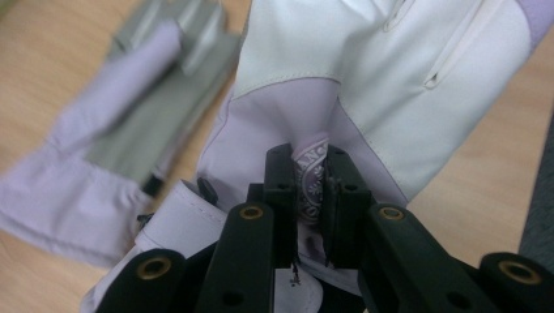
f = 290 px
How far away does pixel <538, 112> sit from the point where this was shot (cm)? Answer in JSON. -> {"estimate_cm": 23.8}
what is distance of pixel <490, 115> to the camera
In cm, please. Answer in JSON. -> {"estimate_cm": 23.8}
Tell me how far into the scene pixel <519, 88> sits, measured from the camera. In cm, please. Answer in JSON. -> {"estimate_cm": 24.5}
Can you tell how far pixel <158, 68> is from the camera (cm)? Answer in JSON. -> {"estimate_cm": 21.7}
